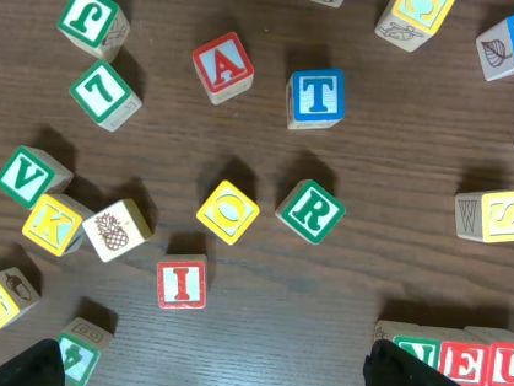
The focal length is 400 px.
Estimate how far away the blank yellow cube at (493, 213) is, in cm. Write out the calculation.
Physical size ~ 3.0 cm
Opposite edges: (493, 191), (495, 240)
Apparent size = sqrt((495 - 493)**2 + (240 - 191)**2) = 49 px
Distance from the camera = focal length * physical size / apparent size = 400 * 3.0 / 49 = 24.5 cm
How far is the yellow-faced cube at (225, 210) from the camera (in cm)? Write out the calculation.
Physical size ~ 3.0 cm
Opposite edges: (209, 196), (247, 228)
Apparent size = sqrt((247 - 209)**2 + (228 - 196)**2) = 50 px
Distance from the camera = focal length * physical size / apparent size = 400 * 3.0 / 50 = 24.0 cm
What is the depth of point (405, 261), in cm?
27.3
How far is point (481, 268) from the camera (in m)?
0.27
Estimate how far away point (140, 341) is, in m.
0.28
